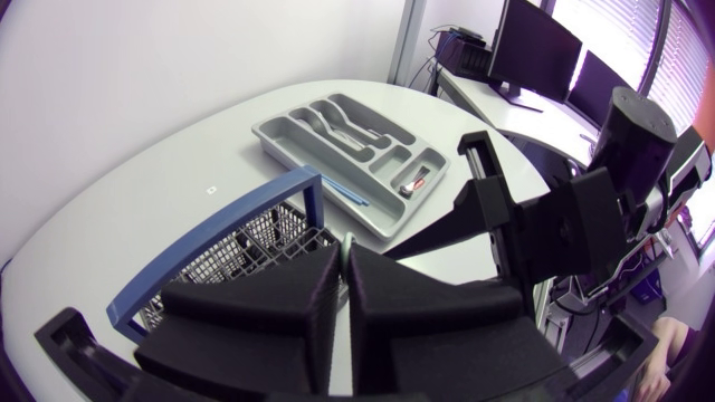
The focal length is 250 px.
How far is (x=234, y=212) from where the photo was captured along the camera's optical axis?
158 millimetres

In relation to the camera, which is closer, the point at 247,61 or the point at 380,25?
the point at 247,61

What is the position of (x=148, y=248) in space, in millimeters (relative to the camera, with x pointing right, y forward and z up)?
(-342, 325, -114)

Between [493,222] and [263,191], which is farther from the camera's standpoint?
[263,191]

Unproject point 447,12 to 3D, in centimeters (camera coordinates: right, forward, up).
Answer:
(62.3, 122.6, 105.1)

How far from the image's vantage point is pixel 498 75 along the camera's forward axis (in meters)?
0.963

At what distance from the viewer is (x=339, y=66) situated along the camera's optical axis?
37.74 inches

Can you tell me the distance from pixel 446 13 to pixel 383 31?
0.579 metres

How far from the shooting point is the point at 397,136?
60.3 cm

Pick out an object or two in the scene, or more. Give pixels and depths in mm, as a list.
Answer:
- drawer organizer (349, 136): 603 mm

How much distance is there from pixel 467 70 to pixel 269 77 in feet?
3.269

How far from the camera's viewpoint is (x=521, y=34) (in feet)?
2.661

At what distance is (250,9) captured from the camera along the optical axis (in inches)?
20.90

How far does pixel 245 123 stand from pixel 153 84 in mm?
270

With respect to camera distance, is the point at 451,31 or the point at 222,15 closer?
the point at 222,15

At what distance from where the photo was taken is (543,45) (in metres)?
0.833

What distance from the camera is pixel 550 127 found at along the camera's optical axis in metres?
0.974

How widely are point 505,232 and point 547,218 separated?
0.028 meters
